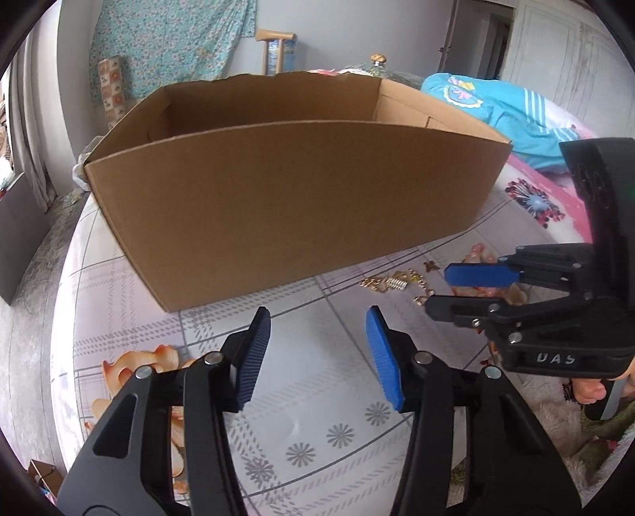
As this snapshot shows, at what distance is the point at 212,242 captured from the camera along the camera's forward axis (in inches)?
4.42

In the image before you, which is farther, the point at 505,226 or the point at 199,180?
the point at 505,226

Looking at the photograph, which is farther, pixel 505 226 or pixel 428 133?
pixel 505 226

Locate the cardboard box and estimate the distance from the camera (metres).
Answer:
(297,206), 0.118 metres

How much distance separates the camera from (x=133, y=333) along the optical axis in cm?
12.2

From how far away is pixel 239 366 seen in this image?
0.07 m

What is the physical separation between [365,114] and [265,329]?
332mm

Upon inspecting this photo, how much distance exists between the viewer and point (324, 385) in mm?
124

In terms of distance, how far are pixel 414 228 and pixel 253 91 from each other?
23.8cm

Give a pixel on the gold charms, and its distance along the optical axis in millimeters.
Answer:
(393, 283), 178 millimeters

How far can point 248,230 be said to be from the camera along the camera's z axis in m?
0.12

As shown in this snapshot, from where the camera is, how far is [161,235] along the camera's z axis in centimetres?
9.6

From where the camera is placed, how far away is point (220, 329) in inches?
5.49

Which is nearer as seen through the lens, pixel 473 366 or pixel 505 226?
pixel 473 366

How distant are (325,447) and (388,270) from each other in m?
0.14

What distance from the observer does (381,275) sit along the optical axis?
0.601ft

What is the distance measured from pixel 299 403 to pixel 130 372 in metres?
0.11

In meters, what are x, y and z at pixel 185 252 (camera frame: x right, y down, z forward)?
(-0.067, 0.000, 0.110)

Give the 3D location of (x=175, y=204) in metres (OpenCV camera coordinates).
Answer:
(-0.060, -0.020, 0.088)
